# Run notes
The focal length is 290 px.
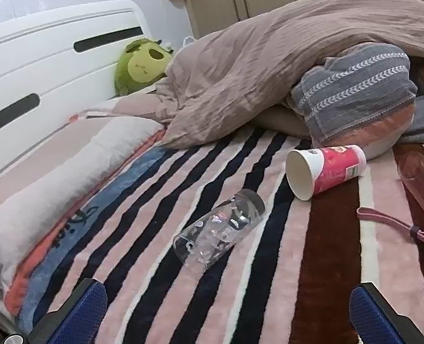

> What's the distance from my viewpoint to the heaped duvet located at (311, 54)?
22.1 inches
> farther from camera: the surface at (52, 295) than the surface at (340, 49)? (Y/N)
N
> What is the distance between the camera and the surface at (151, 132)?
33.8 inches
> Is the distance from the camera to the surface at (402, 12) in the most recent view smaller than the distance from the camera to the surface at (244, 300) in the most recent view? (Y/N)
N
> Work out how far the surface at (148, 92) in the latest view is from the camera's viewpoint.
48.3 inches
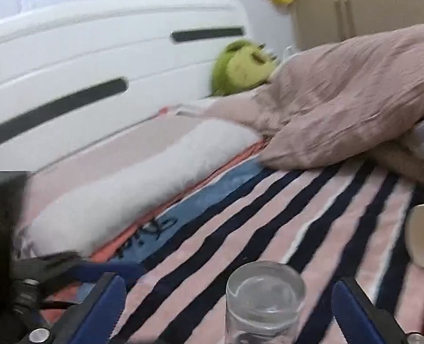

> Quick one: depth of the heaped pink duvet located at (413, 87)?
17.1 inches
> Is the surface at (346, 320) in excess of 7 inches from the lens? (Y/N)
N
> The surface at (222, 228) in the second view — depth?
18.9 inches
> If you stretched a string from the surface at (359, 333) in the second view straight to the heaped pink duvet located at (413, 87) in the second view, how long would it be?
21.1 inches
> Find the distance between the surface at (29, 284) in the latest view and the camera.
6.4 inches
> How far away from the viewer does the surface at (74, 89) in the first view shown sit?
42.5 inches
